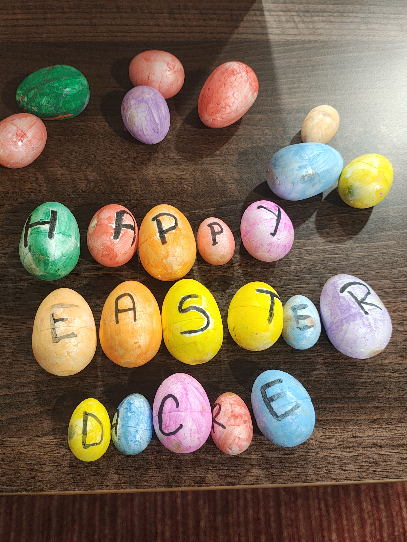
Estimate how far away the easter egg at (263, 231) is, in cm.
44.8
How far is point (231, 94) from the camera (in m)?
0.489
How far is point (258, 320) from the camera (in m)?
0.413
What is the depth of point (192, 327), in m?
0.388
